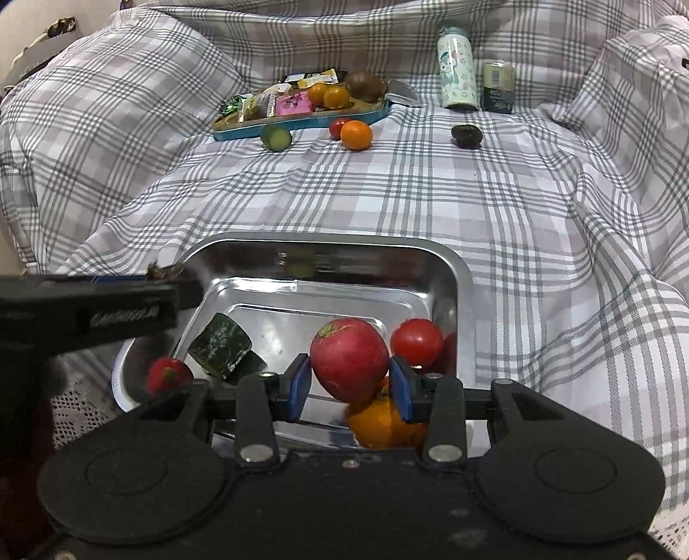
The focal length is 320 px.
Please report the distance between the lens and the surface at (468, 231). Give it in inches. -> 10.7
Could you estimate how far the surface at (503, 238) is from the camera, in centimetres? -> 26.2
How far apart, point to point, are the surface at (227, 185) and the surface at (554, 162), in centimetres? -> 42.0
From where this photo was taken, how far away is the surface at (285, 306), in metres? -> 0.266
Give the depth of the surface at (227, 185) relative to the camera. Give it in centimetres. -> 36.2
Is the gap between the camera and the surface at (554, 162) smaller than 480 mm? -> yes
